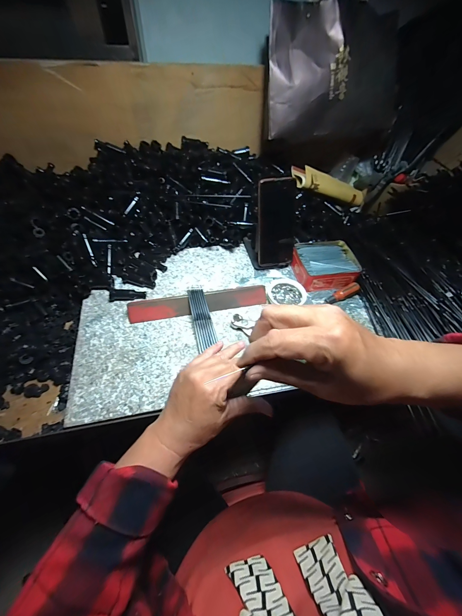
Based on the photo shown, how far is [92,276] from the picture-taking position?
505 mm

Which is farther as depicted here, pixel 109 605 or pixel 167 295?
pixel 167 295

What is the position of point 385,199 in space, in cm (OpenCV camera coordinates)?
(38.9, -27.3, 64.9)

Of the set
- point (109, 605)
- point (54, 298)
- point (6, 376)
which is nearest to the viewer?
point (109, 605)

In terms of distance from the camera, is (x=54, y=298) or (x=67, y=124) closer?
(x=54, y=298)

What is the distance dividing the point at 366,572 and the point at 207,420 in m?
0.174

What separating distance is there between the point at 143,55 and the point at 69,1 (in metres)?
0.182

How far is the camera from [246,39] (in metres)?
0.615

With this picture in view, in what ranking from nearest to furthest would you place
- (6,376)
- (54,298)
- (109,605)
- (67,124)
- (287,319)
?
(287,319) → (109,605) → (6,376) → (54,298) → (67,124)

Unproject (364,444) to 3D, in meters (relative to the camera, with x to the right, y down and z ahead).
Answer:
(0.456, 0.466, 0.881)

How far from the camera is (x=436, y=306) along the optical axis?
48.6cm

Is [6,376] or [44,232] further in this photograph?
[44,232]

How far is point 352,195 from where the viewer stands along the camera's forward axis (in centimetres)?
70.7

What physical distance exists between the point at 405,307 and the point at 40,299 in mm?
697

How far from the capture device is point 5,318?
1.466ft

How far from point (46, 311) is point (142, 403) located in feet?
0.874

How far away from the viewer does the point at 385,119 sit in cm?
63.1

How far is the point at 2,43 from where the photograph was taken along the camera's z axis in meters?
0.641

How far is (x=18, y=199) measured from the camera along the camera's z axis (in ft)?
1.770

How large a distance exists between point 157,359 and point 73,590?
264 millimetres

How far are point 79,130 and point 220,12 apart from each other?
1.354 ft

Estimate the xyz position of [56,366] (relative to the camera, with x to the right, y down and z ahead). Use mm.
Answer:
(-285, 96, 421)

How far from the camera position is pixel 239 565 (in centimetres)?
24.3
